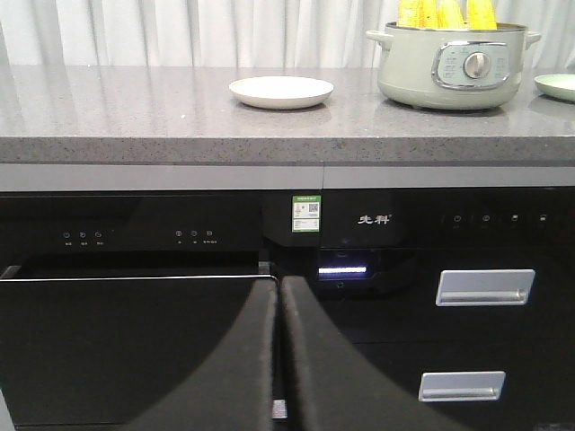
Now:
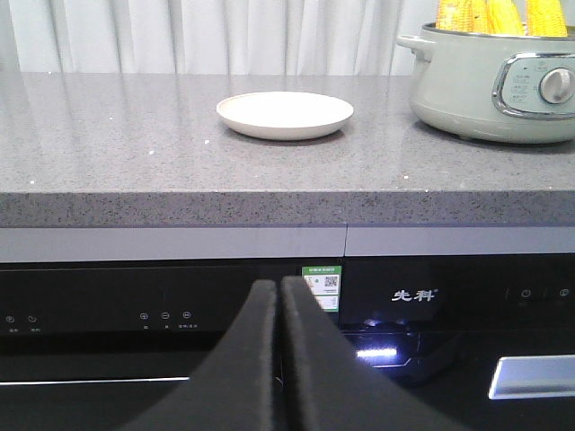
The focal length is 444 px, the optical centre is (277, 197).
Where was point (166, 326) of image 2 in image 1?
[194, 241]
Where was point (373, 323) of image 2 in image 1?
[345, 241]
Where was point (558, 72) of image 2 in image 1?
[475, 55]
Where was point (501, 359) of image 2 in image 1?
[443, 272]
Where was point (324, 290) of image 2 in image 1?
[309, 214]
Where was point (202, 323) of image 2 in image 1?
[220, 240]
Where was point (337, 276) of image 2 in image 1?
[317, 203]
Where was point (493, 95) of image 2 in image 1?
[432, 74]
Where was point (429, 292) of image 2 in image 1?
[385, 216]
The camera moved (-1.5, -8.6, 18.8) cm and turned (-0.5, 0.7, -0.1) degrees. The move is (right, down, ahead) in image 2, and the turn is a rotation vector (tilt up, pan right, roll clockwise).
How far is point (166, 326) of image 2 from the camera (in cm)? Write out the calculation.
Same point in image 1: (194, 241)
Lens distortion: small
With the camera's turn undone = (194, 241) rotated by (0.5, -0.7, 0.1) degrees = (188, 237)
Shift in y = 237 − 326 = -89 px
Pixels from centre = 237 − 197 = 40 px
Depth = (focal length × move down − pixels from centre × move ahead) / shift = (444 × (-8.6) − 40 × 18.8) / (-89) = (-3818.4 − 752) / (-89) = -4570.4 / (-89) = 51.4 cm
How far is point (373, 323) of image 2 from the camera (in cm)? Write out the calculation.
Same point in image 1: (345, 241)
Lens distortion: small
With the camera's turn undone = (345, 241) rotated by (0.5, -0.7, 0.1) degrees = (339, 237)
Shift in y = 237 − 323 = -86 px
Pixels from centre = 237 − 197 = 40 px
Depth = (focal length × move down − pixels from centre × move ahead) / shift = (444 × (-8.6) − 40 × 18.8) / (-86) = (-3818.4 − 752) / (-86) = -4570.4 / (-86) = 53.1 cm
